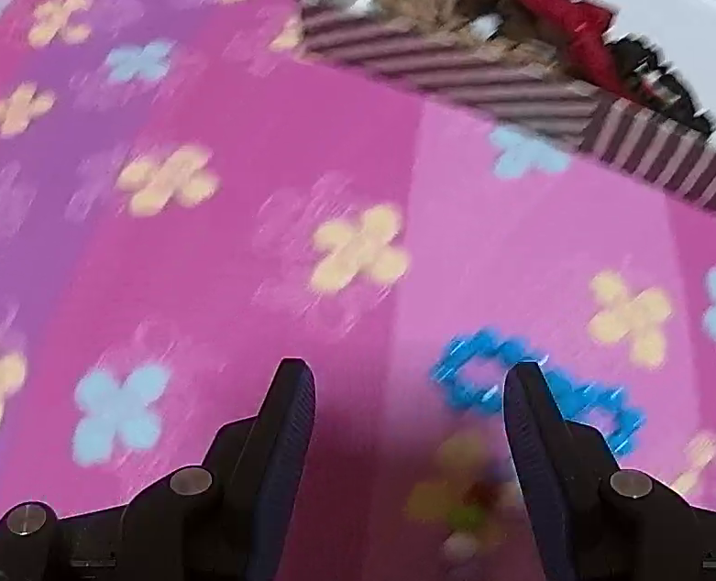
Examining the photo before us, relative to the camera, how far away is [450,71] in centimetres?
23.1

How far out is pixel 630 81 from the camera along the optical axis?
211 mm

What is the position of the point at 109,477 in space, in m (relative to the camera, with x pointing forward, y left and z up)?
(0.170, 0.084, -0.064)

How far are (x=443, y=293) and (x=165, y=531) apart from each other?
0.148m

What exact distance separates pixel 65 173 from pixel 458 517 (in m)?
0.216

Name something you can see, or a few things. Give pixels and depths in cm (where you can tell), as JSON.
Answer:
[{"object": "multicoloured bead string", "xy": [488, 543]}, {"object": "striped box", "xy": [653, 154], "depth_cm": 21.1}, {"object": "blue bead bracelet", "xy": [479, 369]}]

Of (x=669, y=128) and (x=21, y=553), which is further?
(x=669, y=128)

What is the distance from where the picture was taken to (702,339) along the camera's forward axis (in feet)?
0.628

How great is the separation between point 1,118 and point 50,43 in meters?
0.060

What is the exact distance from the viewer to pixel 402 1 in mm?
240

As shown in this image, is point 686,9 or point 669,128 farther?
point 686,9

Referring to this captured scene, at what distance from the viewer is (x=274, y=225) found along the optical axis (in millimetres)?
217

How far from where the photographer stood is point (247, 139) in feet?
0.787

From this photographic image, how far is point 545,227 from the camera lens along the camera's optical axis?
217 mm

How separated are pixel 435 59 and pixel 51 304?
0.624ft

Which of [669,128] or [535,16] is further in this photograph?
[535,16]

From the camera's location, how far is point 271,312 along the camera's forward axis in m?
0.199

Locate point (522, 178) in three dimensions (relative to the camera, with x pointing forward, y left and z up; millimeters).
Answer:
(229, -69, 47)
